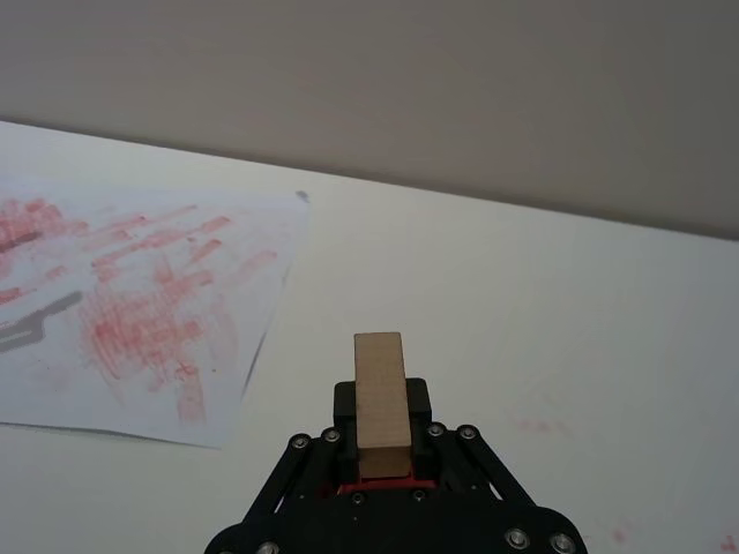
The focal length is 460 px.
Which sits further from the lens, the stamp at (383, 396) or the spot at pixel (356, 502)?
The stamp at (383, 396)

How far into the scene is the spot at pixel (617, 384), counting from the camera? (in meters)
0.237 m

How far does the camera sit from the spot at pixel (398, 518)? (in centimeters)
10.4 cm

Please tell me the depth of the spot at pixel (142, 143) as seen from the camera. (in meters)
0.432 m

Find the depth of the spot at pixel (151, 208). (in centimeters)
33.6 cm

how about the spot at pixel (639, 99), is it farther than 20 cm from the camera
Yes

